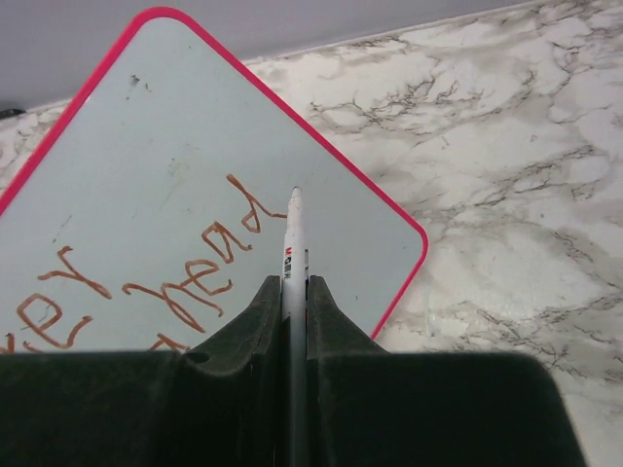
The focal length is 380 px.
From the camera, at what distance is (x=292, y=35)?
499 millimetres

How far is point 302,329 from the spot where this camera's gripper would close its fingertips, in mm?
55

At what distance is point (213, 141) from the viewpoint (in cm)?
25.9

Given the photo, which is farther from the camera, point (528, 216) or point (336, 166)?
point (528, 216)

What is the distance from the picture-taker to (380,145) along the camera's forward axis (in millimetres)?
437

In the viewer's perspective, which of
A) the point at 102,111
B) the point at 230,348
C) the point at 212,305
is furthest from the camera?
the point at 212,305

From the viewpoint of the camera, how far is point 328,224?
313mm

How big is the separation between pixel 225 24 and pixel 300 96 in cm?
13.1

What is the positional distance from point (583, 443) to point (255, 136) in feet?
1.187

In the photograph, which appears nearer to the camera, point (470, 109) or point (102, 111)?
point (102, 111)

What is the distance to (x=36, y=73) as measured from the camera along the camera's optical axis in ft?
1.821

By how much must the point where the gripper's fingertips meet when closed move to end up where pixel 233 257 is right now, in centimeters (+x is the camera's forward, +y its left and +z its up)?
(13.4, 5.4, 0.4)

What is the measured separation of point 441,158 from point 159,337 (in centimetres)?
32.6

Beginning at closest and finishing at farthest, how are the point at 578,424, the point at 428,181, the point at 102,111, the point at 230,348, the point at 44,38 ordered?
the point at 230,348 < the point at 102,111 < the point at 578,424 < the point at 428,181 < the point at 44,38

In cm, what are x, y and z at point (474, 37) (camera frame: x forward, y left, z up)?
(44.5, -18.9, 23.3)

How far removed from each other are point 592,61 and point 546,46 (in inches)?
1.92

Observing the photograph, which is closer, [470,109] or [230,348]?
[230,348]

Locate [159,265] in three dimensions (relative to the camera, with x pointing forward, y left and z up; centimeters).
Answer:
(26.1, 10.6, -2.0)

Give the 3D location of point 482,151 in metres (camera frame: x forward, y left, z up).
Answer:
(0.404, -0.179, 0.090)

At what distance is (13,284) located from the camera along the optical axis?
22.7cm

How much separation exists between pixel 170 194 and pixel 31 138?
1.671ft

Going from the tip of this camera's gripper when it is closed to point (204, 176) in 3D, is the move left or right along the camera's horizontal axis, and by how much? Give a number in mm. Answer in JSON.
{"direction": "left", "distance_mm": 69}

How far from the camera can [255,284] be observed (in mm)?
297

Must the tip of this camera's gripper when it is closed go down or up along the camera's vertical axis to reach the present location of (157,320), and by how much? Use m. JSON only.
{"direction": "down", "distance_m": 0.041}

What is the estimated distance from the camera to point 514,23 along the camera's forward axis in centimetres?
43.6

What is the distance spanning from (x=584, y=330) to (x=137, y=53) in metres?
0.412

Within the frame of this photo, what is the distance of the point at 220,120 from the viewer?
0.258 m
